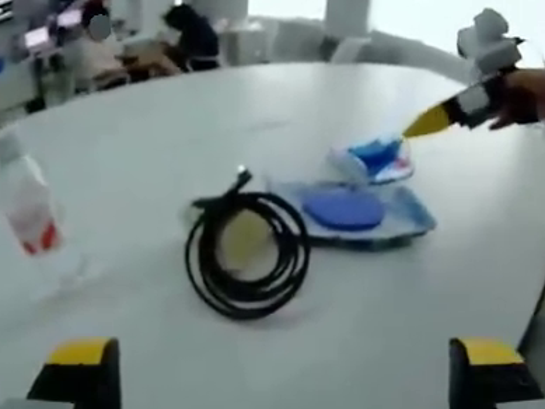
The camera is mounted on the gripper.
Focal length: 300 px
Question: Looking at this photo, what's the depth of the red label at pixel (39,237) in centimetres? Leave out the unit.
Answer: 20.3

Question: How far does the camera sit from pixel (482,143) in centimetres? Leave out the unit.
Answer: 66.7

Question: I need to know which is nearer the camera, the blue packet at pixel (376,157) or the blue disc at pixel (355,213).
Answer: blue disc

